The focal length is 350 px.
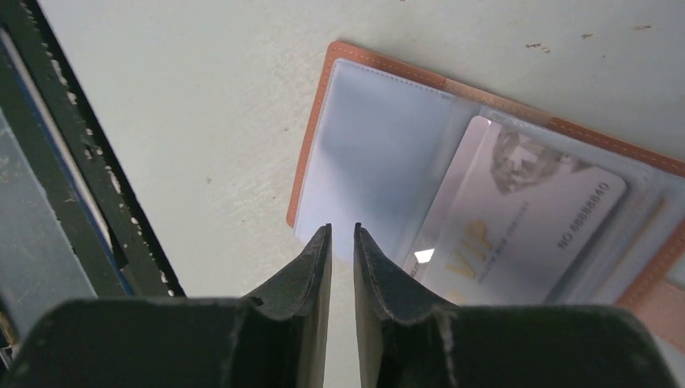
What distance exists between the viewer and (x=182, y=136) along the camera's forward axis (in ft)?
0.764

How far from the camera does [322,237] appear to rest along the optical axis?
0.127 metres

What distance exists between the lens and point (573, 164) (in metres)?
0.111

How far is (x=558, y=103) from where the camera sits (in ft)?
0.427

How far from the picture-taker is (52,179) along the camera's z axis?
325 millimetres

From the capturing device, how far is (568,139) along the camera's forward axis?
0.121m

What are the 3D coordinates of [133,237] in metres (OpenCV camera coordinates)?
(-0.178, 0.036, 0.291)

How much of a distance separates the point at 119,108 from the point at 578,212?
293mm

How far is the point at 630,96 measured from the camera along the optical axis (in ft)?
0.393

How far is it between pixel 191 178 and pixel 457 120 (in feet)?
0.598

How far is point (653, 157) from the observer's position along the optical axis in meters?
0.121

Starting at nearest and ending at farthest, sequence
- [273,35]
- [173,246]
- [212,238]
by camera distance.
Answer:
[273,35]
[212,238]
[173,246]

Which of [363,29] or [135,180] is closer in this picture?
[363,29]

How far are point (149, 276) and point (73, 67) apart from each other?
0.584 ft

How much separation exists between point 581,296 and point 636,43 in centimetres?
8.7

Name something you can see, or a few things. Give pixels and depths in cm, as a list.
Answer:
- pale VIP credit card [517,218]: 12.5 cm

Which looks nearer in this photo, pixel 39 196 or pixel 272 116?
pixel 272 116

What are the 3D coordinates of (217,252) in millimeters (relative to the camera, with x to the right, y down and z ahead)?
(-91, 42, 248)
